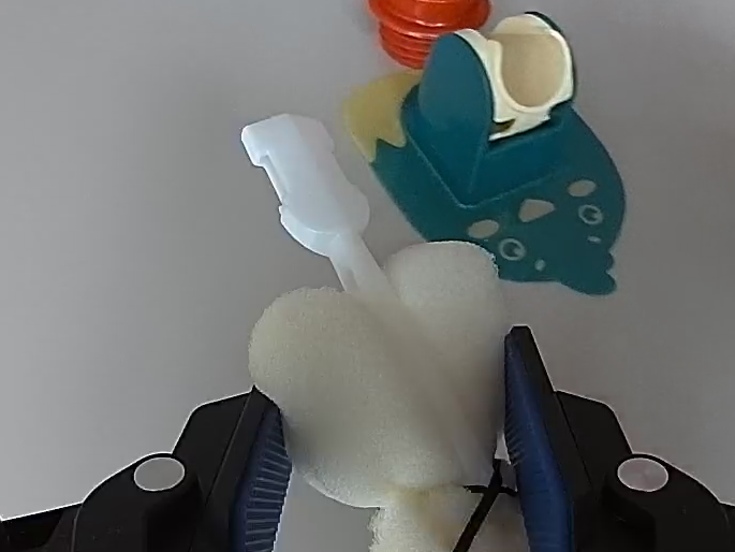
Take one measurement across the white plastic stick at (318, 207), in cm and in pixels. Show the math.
Real size ~ 1.6 cm
Opposite edges: (283, 225), (357, 188)
Size in the image = sqrt((357 - 283)**2 + (225 - 188)**2) = 83 px
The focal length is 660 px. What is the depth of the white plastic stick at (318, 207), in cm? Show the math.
Depth = focal length * real size / size in the image = 660 * 1.6 / 83 = 12.7 cm
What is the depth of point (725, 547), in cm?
6.2
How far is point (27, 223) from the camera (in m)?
0.187
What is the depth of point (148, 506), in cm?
6.9
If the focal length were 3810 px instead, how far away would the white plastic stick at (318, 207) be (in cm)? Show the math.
Depth = focal length * real size / size in the image = 3810 * 1.6 / 83 = 73.4 cm
